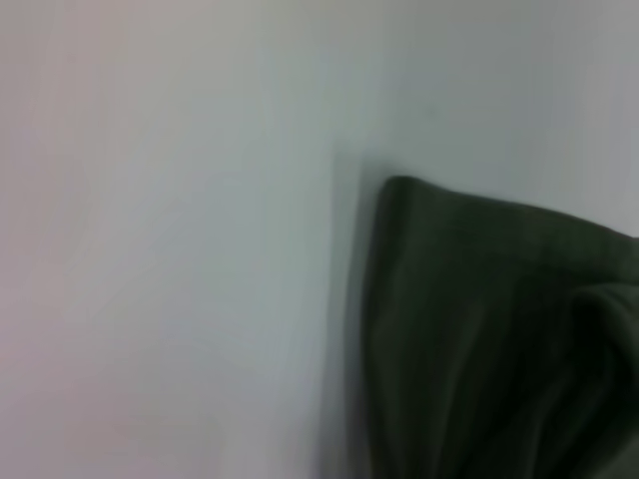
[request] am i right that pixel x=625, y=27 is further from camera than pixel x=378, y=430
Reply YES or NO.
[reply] YES.
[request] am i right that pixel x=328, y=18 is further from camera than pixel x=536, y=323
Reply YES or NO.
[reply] NO.
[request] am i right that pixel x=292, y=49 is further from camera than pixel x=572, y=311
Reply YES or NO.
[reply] NO.
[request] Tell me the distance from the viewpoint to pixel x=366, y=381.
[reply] 18.4 cm.
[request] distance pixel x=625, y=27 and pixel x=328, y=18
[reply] 15.4 cm.
